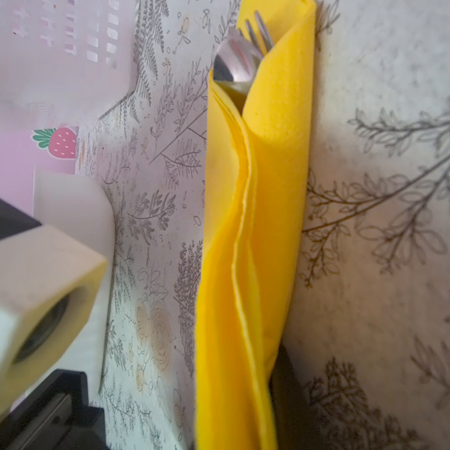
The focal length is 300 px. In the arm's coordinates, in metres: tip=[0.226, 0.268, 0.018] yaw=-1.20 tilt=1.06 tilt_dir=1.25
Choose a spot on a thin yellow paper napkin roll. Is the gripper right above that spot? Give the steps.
Thin yellow paper napkin roll: pixel (256, 160)
Going straight down, the gripper lands at: (276, 358)
Gap right in the image ~ 0.013 m (measured parallel to the ground, though from here the point appears left of the landing spot)
Gap up in the image ~ 0.058 m
Image right, in the arm's axes = (cos(yaw), sin(yaw)) = (cos(-1.20), sin(-1.20)) = (0.362, -0.932)
Image up, in the arm's axes = (-sin(yaw), cos(yaw)) = (0.932, 0.362)
Move = gap right * image right + gap up * image up = 0.013 * (0.362, -0.932) + 0.058 * (0.932, 0.362) = (0.059, 0.009) m
New position = tip + move = (0.226, 0.268) + (0.059, 0.009) = (0.285, 0.277) m
Length of the move = sqrt(0.059**2 + 0.009**2) = 0.060 m
Lined up (within 0.02 m)? 0.060 >= 0.02, so no
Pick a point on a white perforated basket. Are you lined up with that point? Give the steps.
White perforated basket: pixel (40, 70)
Going straight down, the gripper lands at: (276, 358)
Gap right in the image ~ -0.156 m
Gap up in the image ~ 0.141 m
Image right, in the arm's axes = (cos(yaw), sin(yaw)) = (cos(-1.20), sin(-1.20)) = (0.362, -0.932)
Image up, in the arm's axes = (-sin(yaw), cos(yaw)) = (0.932, 0.362)
Move = gap right * image right + gap up * image up = -0.156 * (0.362, -0.932) + 0.141 * (0.932, 0.362) = (0.075, 0.196) m
New position = tip + move = (0.226, 0.268) + (0.075, 0.196) = (0.301, 0.464) m
Length of the move = sqrt(0.075**2 + 0.196**2) = 0.210 m
Lined up (within 0.02 m)? 0.210 >= 0.02, so no
